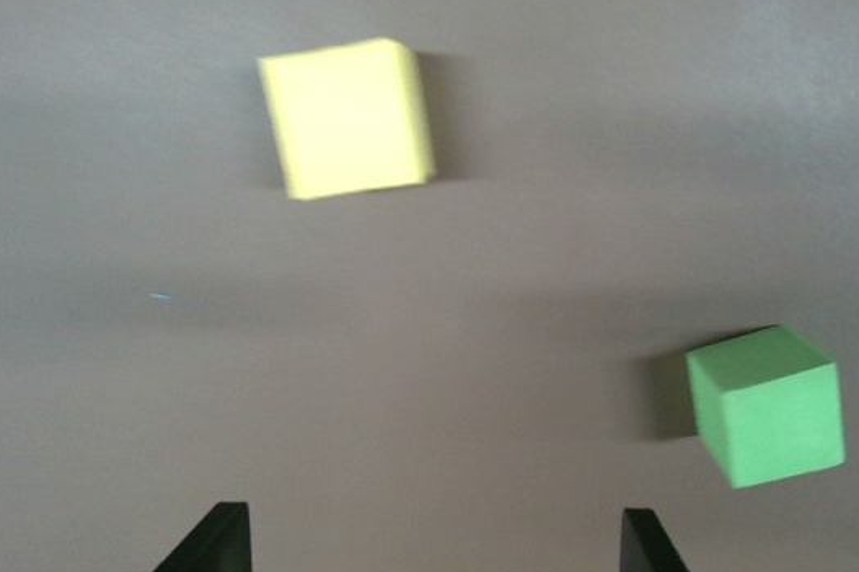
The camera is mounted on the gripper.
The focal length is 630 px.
Q: Along the image's horizontal, which way should someone push the yellow block at x=346, y=105 to move it toward the green block at x=766, y=395, left or right?
A: right
Q: To swap the yellow block at x=346, y=105 and the green block at x=766, y=395, which way should someone at the camera slide the green block at x=766, y=395, left or right?
A: left
